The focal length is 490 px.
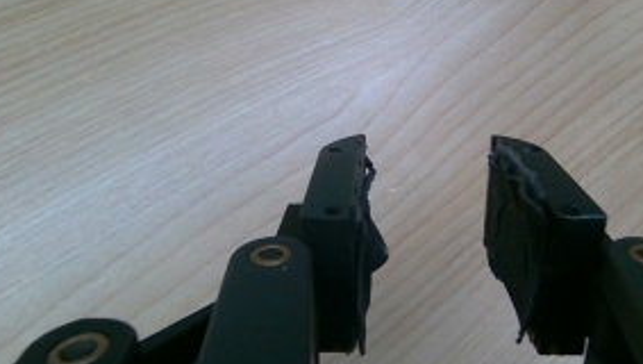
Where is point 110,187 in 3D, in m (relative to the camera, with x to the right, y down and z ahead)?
(-0.062, 0.002, 0.153)

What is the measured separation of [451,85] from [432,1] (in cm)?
3.5

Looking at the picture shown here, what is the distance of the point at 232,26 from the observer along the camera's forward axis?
6.64 inches

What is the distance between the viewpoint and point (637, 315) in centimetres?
5.8

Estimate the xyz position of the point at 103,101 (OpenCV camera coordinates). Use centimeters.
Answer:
(-6.6, -2.5, 15.7)

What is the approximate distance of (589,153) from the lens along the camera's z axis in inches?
7.17

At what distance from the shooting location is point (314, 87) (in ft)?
0.56

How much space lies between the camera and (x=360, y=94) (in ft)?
0.56

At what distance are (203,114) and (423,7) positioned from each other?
9.1 centimetres

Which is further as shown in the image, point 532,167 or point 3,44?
point 3,44

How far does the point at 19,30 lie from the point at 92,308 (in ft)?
0.28

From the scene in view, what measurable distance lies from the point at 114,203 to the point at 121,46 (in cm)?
5.0

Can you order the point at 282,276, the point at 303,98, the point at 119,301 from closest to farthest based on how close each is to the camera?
the point at 282,276 < the point at 119,301 < the point at 303,98

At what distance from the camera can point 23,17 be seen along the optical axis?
0.520ft

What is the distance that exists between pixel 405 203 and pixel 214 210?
0.06m

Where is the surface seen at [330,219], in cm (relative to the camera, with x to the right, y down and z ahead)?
(0.2, 0.6, 7.6)

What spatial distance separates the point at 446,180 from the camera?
0.558ft

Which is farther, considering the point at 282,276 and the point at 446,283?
the point at 446,283

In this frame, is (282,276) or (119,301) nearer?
(282,276)

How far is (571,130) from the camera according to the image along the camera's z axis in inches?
7.20

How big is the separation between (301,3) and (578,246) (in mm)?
134

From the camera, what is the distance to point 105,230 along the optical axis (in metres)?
0.15

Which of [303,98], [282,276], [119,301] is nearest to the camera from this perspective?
[282,276]
